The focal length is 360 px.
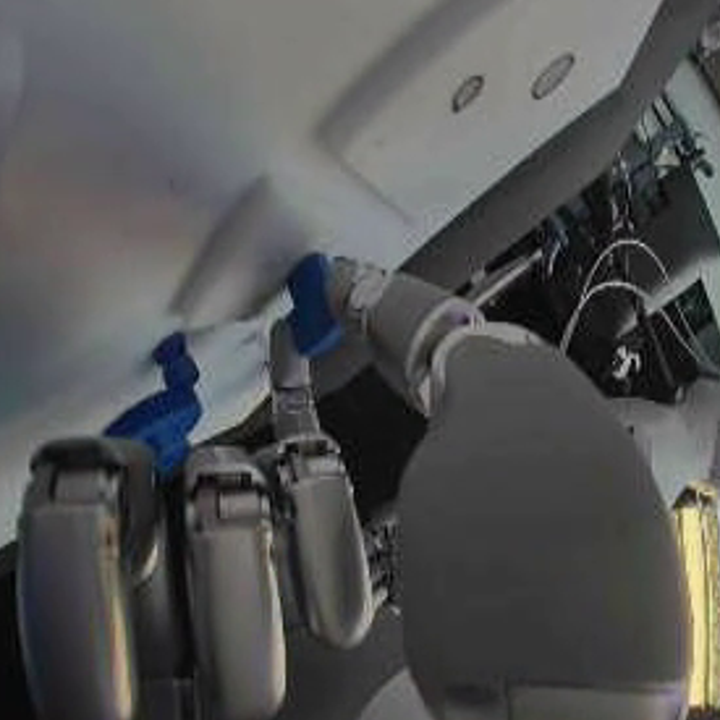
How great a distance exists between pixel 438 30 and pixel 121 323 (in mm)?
112

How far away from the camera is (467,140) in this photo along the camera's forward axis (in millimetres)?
130

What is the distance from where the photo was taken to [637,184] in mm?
1092

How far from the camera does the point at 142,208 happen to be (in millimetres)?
71

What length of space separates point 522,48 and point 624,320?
1529 mm

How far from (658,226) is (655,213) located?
4.5cm

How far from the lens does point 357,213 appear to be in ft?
0.463

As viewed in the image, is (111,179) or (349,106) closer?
(111,179)

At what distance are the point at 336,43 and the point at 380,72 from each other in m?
0.017

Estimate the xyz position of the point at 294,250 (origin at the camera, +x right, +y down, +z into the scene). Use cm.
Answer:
(-2.4, -3.2, 12.7)

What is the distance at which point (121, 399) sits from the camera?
0.131 metres

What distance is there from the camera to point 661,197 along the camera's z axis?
1.039 meters

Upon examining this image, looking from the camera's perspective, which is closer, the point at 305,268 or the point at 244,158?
the point at 244,158

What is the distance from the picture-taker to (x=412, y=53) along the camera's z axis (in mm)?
80

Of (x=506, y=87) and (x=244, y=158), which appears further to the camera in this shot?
(x=506, y=87)

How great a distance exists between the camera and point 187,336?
0.134m

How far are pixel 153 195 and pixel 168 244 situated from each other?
1.8 centimetres

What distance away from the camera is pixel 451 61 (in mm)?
82

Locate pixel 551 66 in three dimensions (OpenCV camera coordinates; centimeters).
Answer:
(7.1, -9.3, 10.7)

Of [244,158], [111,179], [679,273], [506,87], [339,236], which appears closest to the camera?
[111,179]

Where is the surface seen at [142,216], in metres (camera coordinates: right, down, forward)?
(-0.051, -0.028, 0.073)

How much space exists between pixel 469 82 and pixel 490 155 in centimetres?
7.7

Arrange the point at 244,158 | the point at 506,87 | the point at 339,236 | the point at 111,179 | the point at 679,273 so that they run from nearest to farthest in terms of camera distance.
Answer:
the point at 111,179, the point at 244,158, the point at 506,87, the point at 339,236, the point at 679,273
